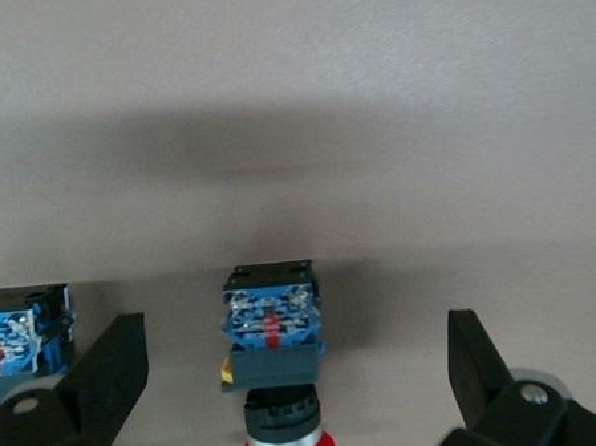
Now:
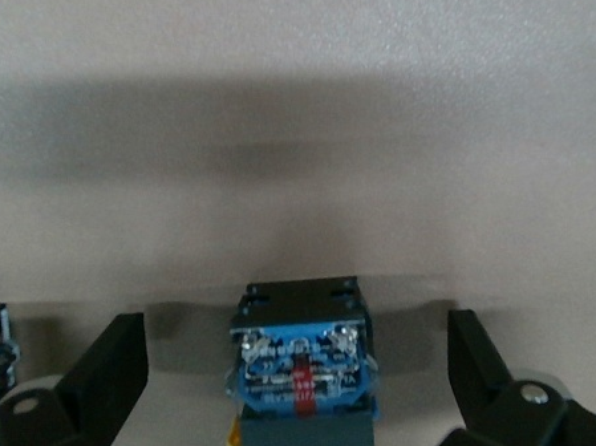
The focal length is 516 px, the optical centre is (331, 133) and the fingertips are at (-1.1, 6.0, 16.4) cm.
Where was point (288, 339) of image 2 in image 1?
[260, 297]
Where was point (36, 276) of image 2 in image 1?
[89, 262]
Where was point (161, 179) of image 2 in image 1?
[175, 195]
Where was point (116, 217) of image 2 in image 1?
[144, 220]
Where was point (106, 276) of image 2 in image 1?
[138, 261]
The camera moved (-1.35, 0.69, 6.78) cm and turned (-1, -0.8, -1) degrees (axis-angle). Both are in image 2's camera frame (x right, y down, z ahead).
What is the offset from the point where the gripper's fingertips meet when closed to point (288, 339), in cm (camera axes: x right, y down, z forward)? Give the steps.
Same point in image 1: (260, 297)
Lens distortion: small
Without the rotation = (260, 297) rotated by (1, 0.8, 1) degrees = (265, 286)
Shift in y = 286 - 339 = -53 px
Pixels from centre = 286 - 133 = 153 px
Depth = (focal length * move down - pixels from centre * move ahead) / shift = (516 * 0.69 - 153 * 6.78) / (-53) = (356.04 - 1037.34) / (-53) = -681.3 / (-53) = 12.9 cm
Right of the camera = (x - centre x) * depth / focal length = (288 - 331) * 12.9 / 516 = -1.1 cm
Down from the camera = (y - centre y) * depth / focal length = (339 - 133) * 12.9 / 516 = 5.2 cm
Offset = (right, down, depth) - fingertips = (-1.1, 5.2, 12.9) - (-1.1, 6.0, 16.4) = (0.0, -0.8, -3.5) cm
If I closed now, would that point be between the fingertips? maybe
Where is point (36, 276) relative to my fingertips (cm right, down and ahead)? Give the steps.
Same point in image 1: (89, 262)
Lens distortion: small
Without the rotation = (89, 262) rotated by (1, 0.8, 1) degrees = (97, 248)
Shift in x = 97 - 36 = 61 px
Pixels from centre = 97 - 331 = -234 px
Depth = (focal length * move right - pixels from centre * move ahead) / shift = (516 * (-1.35) - (-234) * 6.78) / 61 = (-696.6 - (-1586.52)) / 61 = 889.92 / 61 = 14.6 cm
Right of the camera = (x - centre x) * depth / focal length = (36 - 331) * 14.6 / 516 = -8.3 cm
Down from the camera = (y - centre y) * depth / focal length = (276 - 133) * 14.6 / 516 = 4.0 cm
Offset = (right, down, depth) - fingertips = (-8.3, 4.0, 14.6) - (-1.1, 6.0, 16.4) = (-7.2, -2.0, -1.8) cm
If I closed now, would that point be between the fingertips? no
